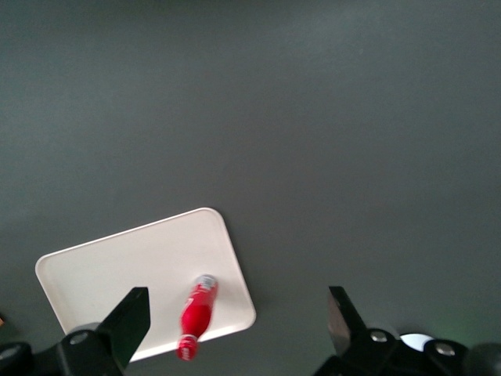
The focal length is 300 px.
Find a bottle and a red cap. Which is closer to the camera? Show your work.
Bottle: at (197, 312), depth ≈ 44.9 cm
Red cap: at (189, 345), depth ≈ 40.3 cm
Depths: 40.3 < 44.9
Closer: red cap
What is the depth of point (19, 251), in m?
0.560
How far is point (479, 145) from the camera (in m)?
0.549
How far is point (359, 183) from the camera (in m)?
0.556
